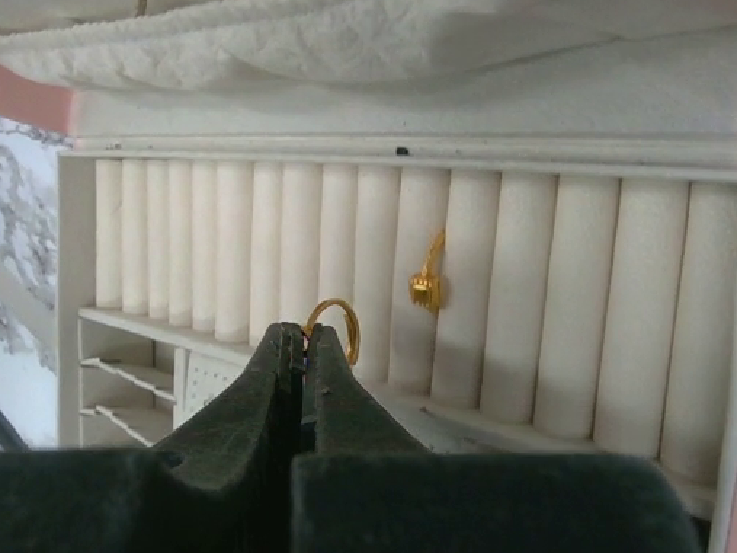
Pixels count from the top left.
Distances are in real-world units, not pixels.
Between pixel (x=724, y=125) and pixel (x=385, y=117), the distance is 69 mm.
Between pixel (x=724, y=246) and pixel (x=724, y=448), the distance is 36 mm.
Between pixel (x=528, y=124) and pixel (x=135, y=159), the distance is 151 mm.
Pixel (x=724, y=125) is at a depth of 109 mm.
